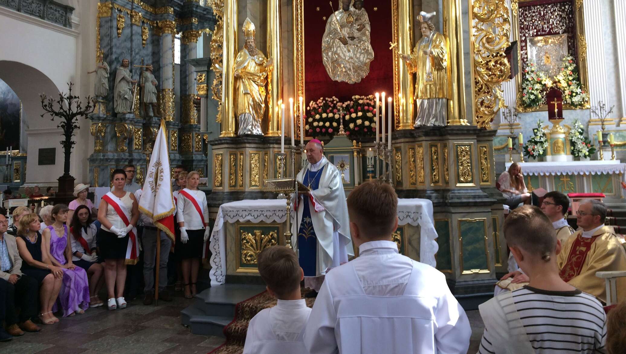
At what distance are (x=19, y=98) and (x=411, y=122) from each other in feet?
48.4

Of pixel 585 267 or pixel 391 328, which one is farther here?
pixel 585 267

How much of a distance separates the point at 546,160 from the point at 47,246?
41.1 ft

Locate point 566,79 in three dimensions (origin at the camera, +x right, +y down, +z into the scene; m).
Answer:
(7.98, -3.06, 14.51)

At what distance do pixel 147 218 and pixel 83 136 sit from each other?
35.5 feet

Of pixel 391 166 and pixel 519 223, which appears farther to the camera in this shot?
pixel 391 166

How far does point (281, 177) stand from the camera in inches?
296

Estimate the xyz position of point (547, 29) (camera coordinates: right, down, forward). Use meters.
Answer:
(7.73, -4.84, 15.19)

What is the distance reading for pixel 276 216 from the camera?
254 inches

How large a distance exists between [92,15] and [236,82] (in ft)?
37.1

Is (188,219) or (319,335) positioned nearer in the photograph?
(319,335)

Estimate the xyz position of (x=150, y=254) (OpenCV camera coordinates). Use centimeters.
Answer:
(-235, 112, 668)

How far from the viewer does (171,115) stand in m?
18.2

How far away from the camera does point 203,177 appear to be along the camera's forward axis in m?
18.4

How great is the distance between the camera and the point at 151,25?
1781 centimetres

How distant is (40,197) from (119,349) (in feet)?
32.7

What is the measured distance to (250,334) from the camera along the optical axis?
2.45 m

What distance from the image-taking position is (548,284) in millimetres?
1807

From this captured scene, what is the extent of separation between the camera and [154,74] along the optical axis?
17.9m

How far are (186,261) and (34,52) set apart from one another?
11239mm

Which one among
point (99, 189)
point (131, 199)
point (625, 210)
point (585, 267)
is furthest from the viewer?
point (99, 189)

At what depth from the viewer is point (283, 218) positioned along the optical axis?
6430 millimetres

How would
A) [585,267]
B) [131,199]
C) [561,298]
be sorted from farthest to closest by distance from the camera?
[131,199]
[585,267]
[561,298]
